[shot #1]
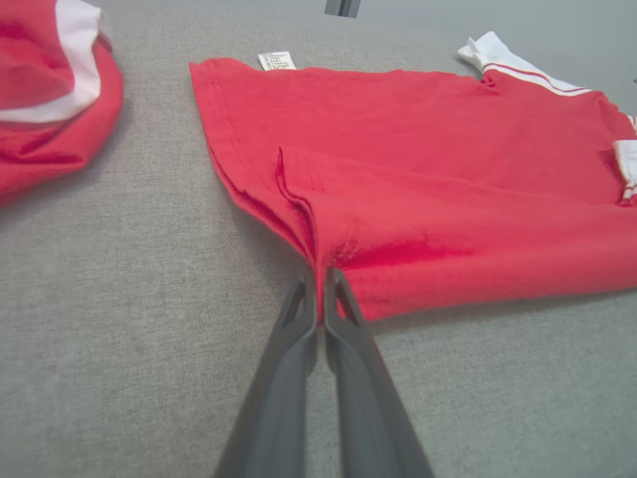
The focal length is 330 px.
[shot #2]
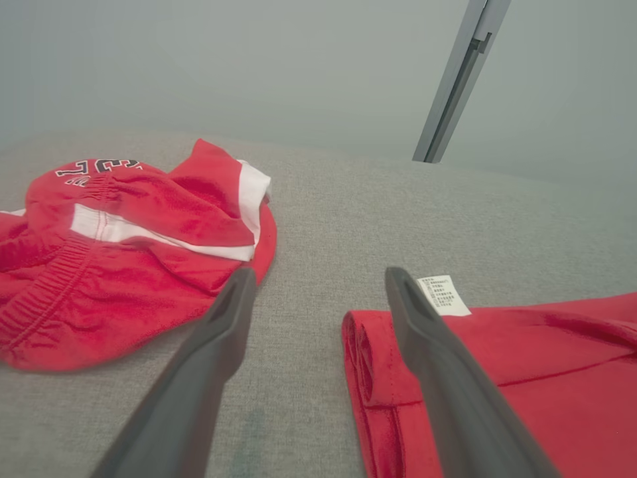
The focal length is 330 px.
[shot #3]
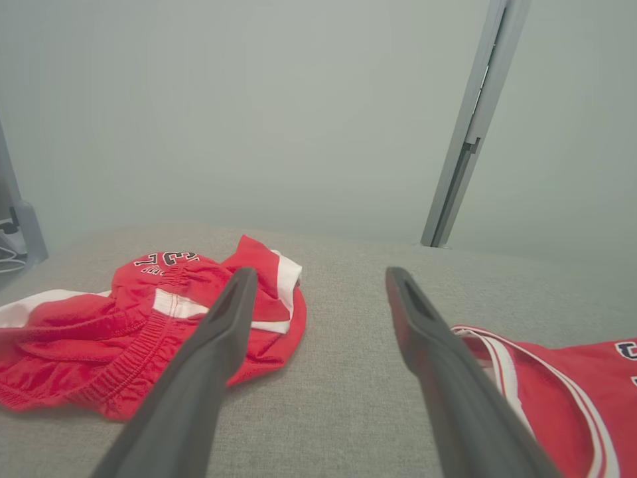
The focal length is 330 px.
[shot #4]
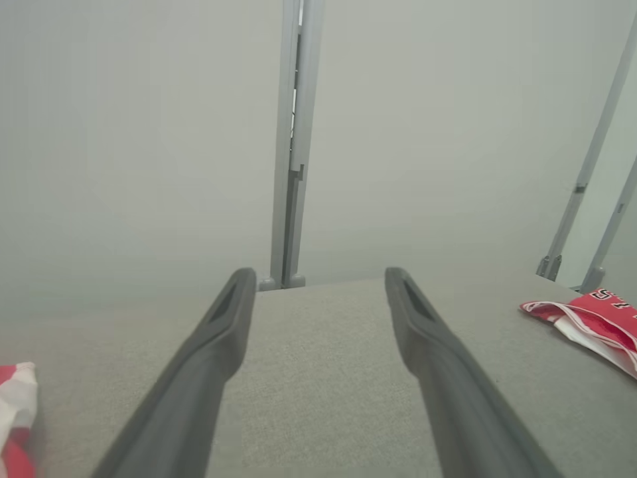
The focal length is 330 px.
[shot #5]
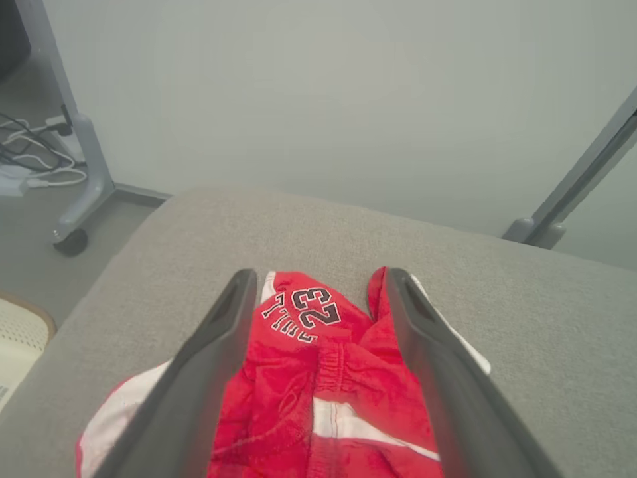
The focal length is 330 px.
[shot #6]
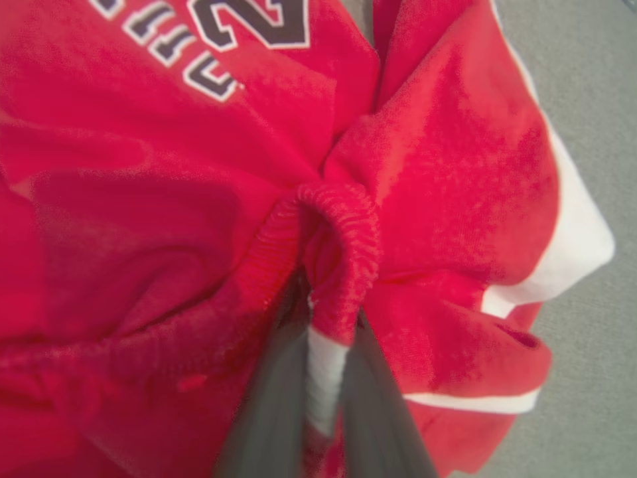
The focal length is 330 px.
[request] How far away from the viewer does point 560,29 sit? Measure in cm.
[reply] 18.2 centimeters.
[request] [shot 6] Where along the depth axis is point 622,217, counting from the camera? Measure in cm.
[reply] 18.6 centimeters.
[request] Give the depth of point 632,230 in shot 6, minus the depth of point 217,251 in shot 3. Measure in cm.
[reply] -20.8 centimeters.
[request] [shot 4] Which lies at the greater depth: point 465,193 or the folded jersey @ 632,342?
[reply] Point 465,193.
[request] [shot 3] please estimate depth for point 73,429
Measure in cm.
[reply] 18.7 centimeters.
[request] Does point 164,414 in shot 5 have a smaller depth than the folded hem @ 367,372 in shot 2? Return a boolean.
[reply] True
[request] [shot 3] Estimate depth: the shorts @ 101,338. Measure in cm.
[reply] 22.6 centimeters.
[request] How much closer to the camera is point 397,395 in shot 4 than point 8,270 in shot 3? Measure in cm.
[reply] 64.8 centimeters.
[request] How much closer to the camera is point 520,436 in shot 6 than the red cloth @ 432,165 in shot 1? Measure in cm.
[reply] 7.2 centimeters.
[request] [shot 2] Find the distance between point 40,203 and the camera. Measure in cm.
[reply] 20.6 centimeters.
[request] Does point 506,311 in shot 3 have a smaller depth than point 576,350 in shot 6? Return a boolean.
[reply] False
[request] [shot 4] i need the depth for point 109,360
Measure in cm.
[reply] 28.5 centimeters.
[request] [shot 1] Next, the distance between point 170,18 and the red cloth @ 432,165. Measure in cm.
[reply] 24.9 centimeters.
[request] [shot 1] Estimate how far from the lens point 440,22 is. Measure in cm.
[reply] 68.0 centimeters.
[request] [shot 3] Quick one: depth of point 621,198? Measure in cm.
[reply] 72.0 centimeters.
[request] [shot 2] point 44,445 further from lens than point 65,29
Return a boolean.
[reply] False
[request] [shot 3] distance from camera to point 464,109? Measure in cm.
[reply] 65.5 centimeters.
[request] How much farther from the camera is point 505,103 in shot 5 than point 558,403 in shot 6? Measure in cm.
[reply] 35.7 centimeters.
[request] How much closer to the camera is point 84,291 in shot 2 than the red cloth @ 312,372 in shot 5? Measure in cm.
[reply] 3.6 centimeters.
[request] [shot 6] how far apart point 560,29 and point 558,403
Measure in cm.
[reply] 20.8 centimeters.
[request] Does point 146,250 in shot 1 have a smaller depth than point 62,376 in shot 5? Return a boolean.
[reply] True
